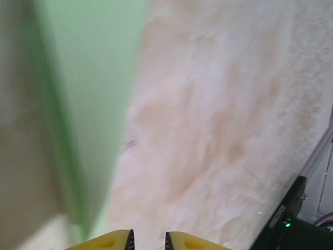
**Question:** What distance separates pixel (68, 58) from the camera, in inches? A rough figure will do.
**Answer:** 3 inches

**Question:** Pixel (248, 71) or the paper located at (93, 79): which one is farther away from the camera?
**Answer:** pixel (248, 71)

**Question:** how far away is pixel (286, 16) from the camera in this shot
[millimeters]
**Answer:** 221 millimeters

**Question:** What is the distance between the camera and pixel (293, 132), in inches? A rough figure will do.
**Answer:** 13 inches

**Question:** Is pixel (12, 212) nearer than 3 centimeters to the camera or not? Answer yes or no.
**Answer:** no

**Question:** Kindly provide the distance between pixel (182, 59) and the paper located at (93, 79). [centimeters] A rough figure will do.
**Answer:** 5 centimeters

